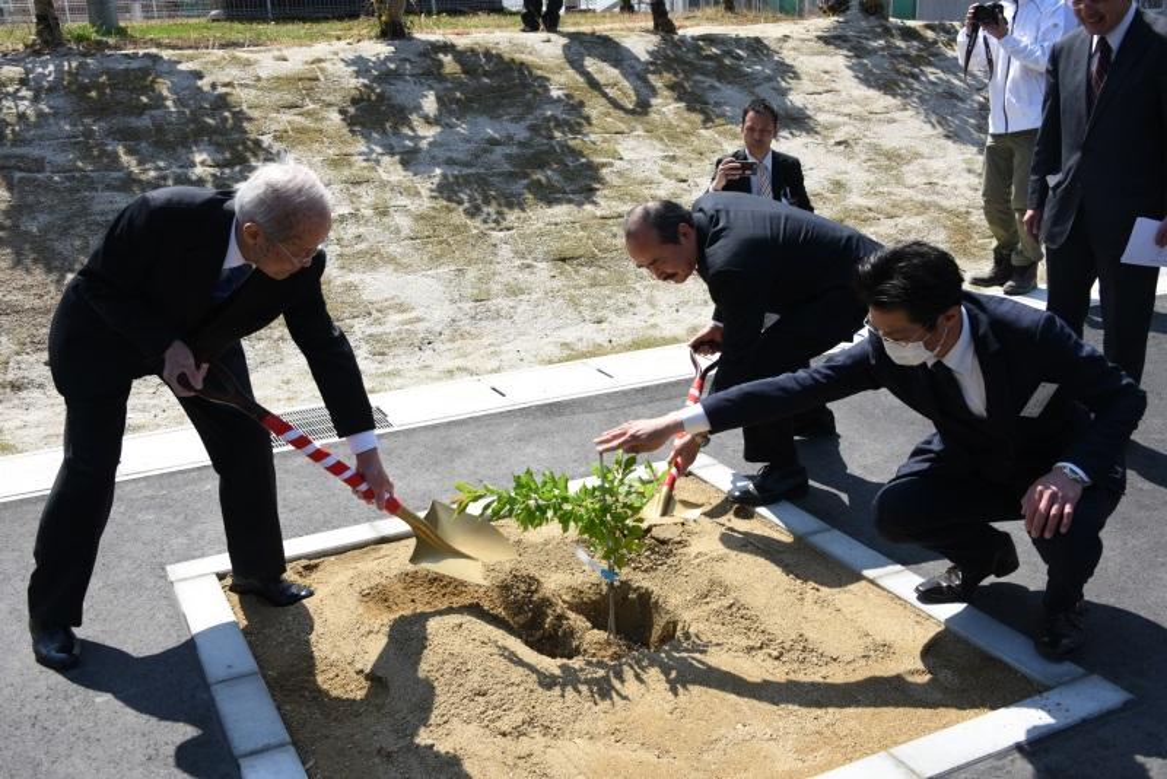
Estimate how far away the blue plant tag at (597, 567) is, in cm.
404.3
